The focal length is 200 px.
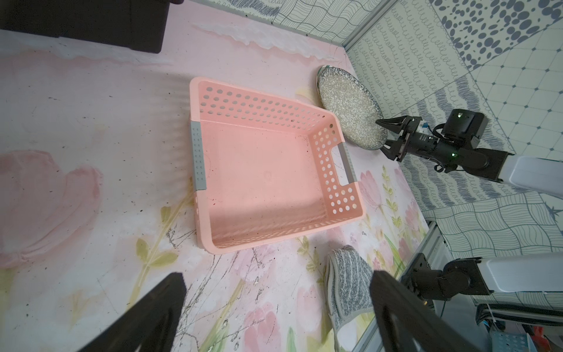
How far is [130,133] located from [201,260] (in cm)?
18.7

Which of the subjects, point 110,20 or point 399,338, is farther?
point 110,20

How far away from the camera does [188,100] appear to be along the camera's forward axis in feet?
1.088

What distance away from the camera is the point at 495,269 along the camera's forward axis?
392 millimetres

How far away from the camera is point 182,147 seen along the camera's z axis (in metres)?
0.301

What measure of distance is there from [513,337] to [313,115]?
89.0 centimetres

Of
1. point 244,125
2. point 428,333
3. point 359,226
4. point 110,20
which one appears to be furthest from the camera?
point 359,226

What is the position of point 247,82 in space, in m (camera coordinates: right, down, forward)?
(-0.063, -0.177, 0.422)

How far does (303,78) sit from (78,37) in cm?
44.6

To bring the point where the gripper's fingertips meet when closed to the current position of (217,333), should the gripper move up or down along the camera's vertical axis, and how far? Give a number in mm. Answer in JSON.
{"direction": "down", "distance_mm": 141}

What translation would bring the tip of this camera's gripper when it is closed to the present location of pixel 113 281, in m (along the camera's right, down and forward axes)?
(-0.177, 0.061, 0.118)

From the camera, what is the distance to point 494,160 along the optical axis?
1.405ft

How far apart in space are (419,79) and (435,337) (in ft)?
2.729

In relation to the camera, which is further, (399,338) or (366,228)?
(366,228)

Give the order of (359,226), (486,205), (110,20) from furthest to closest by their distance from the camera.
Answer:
(486,205)
(359,226)
(110,20)

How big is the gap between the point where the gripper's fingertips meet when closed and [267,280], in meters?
0.239

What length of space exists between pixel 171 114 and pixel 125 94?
61mm

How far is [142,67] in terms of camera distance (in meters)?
0.307

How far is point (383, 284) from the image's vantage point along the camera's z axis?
0.293 feet

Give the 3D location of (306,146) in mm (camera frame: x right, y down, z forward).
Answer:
(66, -53, 453)

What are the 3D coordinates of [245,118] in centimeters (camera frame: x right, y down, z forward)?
(-5.7, -8.8, 35.6)

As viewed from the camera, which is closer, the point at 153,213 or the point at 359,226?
the point at 153,213

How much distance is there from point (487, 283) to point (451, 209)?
34.4 cm

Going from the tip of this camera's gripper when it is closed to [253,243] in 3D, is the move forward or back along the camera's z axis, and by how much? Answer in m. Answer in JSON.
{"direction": "forward", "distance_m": 0.131}

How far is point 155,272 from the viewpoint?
0.235 metres

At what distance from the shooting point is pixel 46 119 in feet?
0.742

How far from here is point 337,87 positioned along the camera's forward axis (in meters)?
0.624
